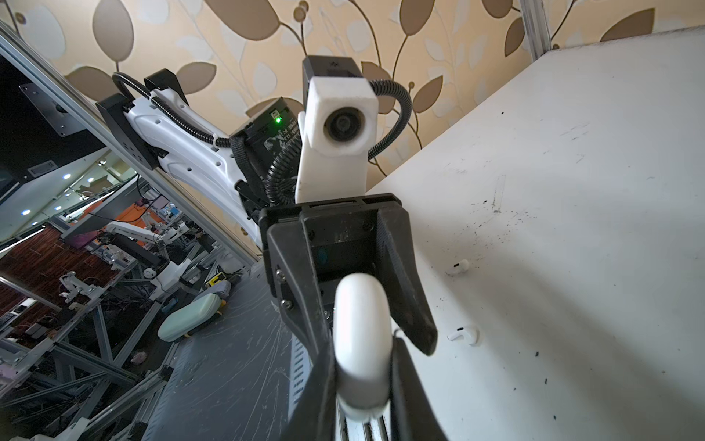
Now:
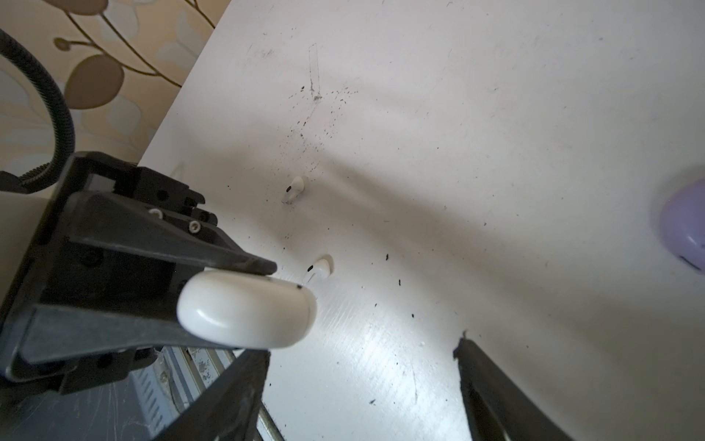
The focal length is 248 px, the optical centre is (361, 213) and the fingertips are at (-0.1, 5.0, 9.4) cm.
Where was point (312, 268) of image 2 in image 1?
[461, 330]
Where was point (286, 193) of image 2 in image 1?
[453, 267]
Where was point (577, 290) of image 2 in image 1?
out of view
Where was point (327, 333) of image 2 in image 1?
[459, 388]
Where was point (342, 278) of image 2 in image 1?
[484, 351]
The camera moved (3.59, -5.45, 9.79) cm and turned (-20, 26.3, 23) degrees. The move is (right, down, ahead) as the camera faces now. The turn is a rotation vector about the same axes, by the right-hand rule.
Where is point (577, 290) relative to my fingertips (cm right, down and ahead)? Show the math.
Match in image 1: out of view, so can't triangulate
Depth ≈ 14.8 cm
Right of the camera ≈ 12.9 cm
Down from the camera ≈ 4.3 cm
Offset = (right, down, depth) − fingertips = (12.9, 4.3, 14.8) − (-0.1, 5.0, 9.4) = (13.0, -0.7, 5.4) cm
Between the fingers? no
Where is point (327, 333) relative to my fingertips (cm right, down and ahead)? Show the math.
Match in image 1: (459, 388)
Lens distortion: small
With the camera's turn undone = (459, 388) rotated by (20, -26.3, -23) degrees = (369, 252)
Disparity in y = 252 − 333 = -81 px
Pixels from centre = 252 − 213 = 39 px
Depth = (focal length × move down − pixels from centre × move ahead) / disparity = (248 × (-5.45) − 39 × 9.79) / (-81) = (-1351.6 − 381.81) / (-81) = -1733.41 / (-81) = 21.4 cm
Right of the camera ≈ -2.9 cm
Down from the camera ≈ 9.7 cm
Offset = (right, down, depth) − fingertips = (-2.9, 9.7, 21.4) − (-0.1, 5.0, 9.4) = (-2.8, 4.7, 12.0) cm
Between the fingers? no
